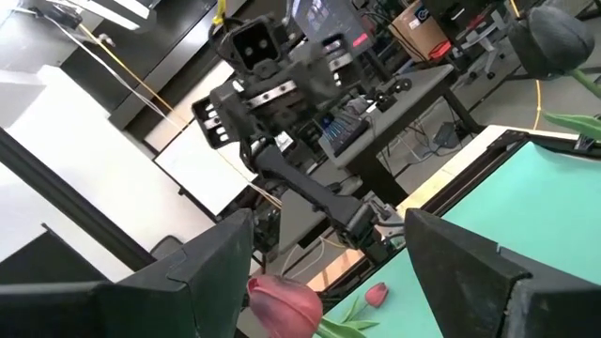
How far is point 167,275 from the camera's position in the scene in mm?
60

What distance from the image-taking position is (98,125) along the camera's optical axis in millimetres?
3200

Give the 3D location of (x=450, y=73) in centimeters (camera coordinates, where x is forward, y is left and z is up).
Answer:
(89.6, -42.5, 28.0)

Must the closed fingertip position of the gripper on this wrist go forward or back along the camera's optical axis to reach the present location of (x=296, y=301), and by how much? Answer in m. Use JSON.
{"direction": "forward", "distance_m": 0.060}

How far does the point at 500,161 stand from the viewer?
599 millimetres

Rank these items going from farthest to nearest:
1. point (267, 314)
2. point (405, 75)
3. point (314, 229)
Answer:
point (405, 75) → point (314, 229) → point (267, 314)

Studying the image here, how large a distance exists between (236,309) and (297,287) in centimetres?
10.0

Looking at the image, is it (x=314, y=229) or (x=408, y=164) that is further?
(x=408, y=164)

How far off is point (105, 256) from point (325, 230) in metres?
2.568

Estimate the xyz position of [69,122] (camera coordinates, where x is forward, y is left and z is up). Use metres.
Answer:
(3.152, 2.470, 0.481)

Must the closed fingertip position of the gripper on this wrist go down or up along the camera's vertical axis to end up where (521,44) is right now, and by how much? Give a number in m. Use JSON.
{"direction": "up", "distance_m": 0.084}

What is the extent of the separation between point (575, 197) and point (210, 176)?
311.3 cm

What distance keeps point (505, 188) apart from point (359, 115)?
0.698 metres

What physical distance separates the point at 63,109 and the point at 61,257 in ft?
5.920

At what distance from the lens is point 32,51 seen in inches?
112.67

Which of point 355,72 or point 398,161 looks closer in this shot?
point 355,72

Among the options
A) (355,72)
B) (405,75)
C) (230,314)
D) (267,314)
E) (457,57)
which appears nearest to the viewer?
(230,314)

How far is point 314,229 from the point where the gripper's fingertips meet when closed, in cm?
88.6

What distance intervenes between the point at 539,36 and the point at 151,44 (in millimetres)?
3738

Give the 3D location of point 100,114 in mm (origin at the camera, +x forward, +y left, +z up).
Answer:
(3205, 2179, 578)

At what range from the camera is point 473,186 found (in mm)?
603

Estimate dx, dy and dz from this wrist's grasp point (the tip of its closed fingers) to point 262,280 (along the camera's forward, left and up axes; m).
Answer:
(0.065, 0.036, -0.045)

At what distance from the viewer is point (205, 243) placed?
2.96 inches

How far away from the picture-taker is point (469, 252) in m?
0.072

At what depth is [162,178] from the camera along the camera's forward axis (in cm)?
332.5

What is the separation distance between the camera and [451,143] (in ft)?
8.476

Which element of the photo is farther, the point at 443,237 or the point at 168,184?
the point at 168,184
